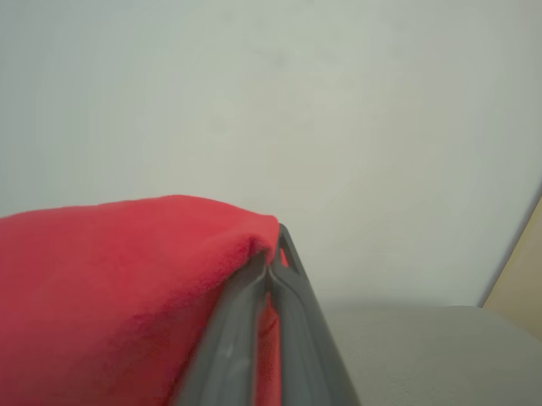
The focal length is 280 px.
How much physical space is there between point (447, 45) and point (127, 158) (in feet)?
1.980

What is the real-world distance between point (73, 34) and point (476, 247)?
0.965m

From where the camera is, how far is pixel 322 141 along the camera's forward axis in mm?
561

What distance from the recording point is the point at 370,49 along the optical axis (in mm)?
465

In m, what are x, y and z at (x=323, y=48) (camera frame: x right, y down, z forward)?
(0.087, -0.253, 0.460)

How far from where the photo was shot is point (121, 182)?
522mm

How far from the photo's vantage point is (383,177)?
0.579 metres

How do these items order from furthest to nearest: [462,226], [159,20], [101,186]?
[462,226], [101,186], [159,20]

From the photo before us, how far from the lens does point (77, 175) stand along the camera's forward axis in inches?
19.72

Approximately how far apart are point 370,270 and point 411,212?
17.9 cm

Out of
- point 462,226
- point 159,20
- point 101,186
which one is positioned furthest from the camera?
point 462,226

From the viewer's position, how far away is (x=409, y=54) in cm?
47.5

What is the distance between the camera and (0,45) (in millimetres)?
418

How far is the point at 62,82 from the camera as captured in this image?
453mm

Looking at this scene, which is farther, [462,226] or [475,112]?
[462,226]

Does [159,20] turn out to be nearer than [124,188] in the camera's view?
Yes

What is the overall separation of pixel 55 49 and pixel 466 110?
732 mm

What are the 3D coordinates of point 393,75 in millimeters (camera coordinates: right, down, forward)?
(217, -225, 490)

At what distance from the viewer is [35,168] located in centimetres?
48.2

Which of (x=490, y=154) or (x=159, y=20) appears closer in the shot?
(x=159, y=20)

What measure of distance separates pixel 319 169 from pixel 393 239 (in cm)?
26.4

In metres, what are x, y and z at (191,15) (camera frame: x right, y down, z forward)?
(-0.128, -0.303, 0.459)

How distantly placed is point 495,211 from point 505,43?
377mm
